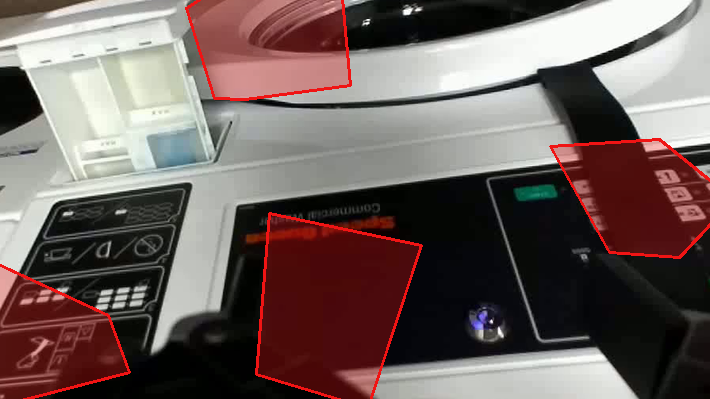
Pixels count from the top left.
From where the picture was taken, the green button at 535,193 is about 14 inches away.
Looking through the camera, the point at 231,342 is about 4 inches away.
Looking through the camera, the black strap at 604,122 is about 15 inches away.
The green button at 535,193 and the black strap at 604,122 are 3 inches apart.
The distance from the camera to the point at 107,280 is 14 inches.
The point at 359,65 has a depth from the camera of 18 inches.
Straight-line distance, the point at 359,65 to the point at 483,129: 5 inches.
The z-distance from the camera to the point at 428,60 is 18 inches.
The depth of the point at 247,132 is 19 inches.
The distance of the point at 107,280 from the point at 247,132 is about 7 inches.
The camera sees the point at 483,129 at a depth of 16 inches.
